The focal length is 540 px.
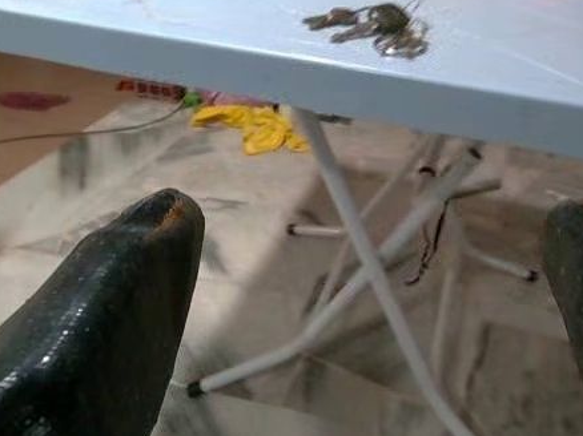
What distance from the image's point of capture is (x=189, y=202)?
0.099 metres

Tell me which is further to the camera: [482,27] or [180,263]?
[482,27]

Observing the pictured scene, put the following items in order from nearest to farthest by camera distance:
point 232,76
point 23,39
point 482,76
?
point 482,76 → point 232,76 → point 23,39

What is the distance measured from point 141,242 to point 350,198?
2.091ft

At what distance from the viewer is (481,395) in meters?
0.987

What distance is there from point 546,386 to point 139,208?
1.087 m

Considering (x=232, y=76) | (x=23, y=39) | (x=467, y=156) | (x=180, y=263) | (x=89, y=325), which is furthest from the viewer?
(x=467, y=156)

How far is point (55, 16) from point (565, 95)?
413 mm

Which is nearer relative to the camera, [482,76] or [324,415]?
[482,76]

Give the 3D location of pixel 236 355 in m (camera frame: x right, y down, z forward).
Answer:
(-0.105, 0.266, 1.072)

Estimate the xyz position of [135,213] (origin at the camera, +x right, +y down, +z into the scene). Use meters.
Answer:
(-0.024, -0.001, 0.087)

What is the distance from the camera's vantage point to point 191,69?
1.450 feet

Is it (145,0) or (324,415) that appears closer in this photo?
(145,0)

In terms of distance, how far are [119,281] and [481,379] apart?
1059mm

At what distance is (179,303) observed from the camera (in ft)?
0.290

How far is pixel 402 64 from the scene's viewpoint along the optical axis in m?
0.383

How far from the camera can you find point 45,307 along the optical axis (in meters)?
0.065

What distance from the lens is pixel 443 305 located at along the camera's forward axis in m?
1.121

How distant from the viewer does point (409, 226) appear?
72.3 cm

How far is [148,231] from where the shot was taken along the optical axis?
7.9 cm

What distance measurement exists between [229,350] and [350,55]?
80.2 centimetres

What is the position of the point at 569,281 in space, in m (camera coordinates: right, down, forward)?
(0.047, 0.011, 0.089)
